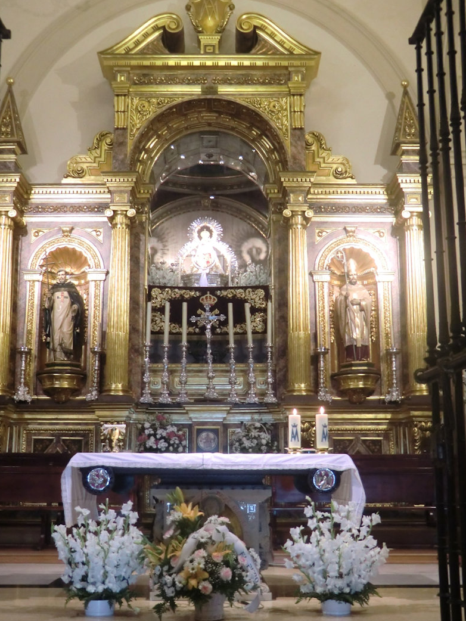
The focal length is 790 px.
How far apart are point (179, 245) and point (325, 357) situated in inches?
204

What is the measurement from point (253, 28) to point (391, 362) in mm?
5445

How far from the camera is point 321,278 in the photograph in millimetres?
11390

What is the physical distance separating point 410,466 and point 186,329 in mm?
3730

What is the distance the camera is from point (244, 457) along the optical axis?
6350mm

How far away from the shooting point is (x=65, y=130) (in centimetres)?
1216

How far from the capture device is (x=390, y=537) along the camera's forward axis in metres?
9.42

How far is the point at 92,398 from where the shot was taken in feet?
35.2

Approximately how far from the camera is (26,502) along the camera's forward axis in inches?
361

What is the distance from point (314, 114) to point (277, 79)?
0.89 meters

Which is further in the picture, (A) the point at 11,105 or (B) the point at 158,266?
(B) the point at 158,266

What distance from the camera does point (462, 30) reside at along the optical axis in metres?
4.19

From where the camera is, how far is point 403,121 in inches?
454

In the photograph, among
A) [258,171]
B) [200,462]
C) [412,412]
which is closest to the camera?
[200,462]

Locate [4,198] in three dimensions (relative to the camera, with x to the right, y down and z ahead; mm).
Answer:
(-3229, -1578, 11143)

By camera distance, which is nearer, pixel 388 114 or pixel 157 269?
pixel 388 114

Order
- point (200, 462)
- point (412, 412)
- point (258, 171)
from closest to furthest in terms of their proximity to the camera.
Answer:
point (200, 462) < point (412, 412) < point (258, 171)

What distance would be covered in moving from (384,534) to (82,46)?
871cm

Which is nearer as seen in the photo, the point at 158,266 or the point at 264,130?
the point at 264,130

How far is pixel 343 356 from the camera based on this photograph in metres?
11.2

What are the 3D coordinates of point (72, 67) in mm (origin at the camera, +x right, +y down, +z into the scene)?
(-2526, -3842, 12501)

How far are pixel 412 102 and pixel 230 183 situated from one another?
13.6 ft

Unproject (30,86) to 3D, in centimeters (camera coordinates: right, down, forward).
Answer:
(-317, -349, 1236)
